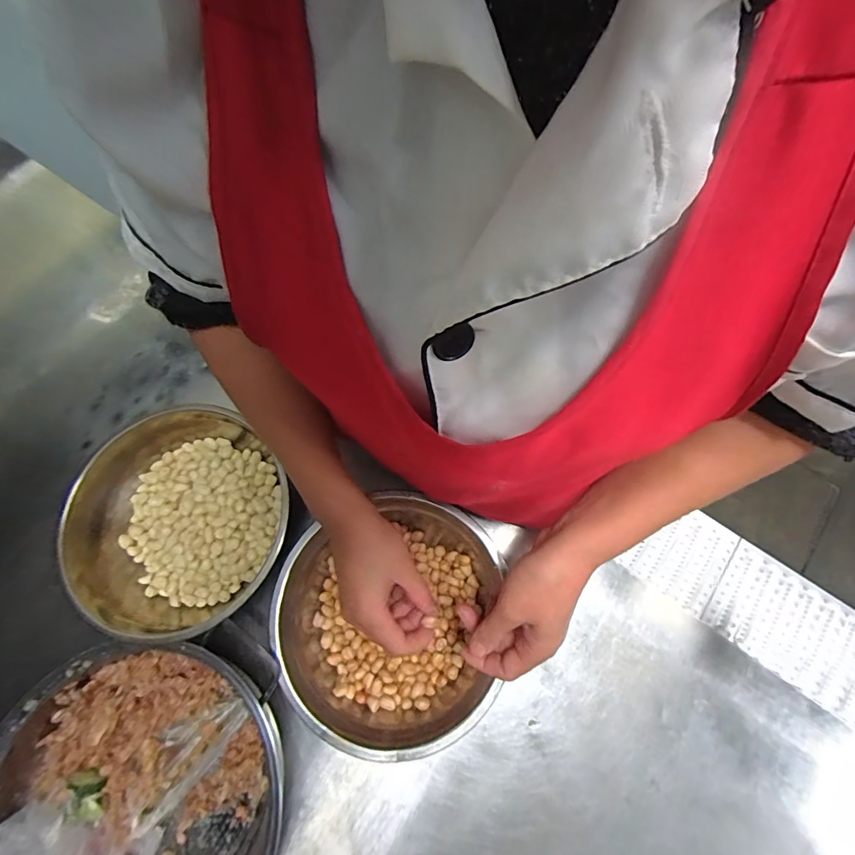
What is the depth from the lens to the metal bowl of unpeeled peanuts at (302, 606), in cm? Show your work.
Opposite edges: (386, 491), (386, 762)
True size parallel to the image plane: about 27.7 cm
Size in the image = 762 - 491 = 271 px
Focal length: about 430 px
Distance from the camera = focal length * true size / size in the image = 430 * 27.7 / 271 = 44.0 cm
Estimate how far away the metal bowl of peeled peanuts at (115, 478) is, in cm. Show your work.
Opposite edges: (173, 407), (173, 640)
True size parallel to the image plane: about 25.3 cm
Size in the image = 640 - 407 = 233 px
Distance from the camera = focal length * true size / size in the image = 430 * 25.3 / 233 = 46.7 cm
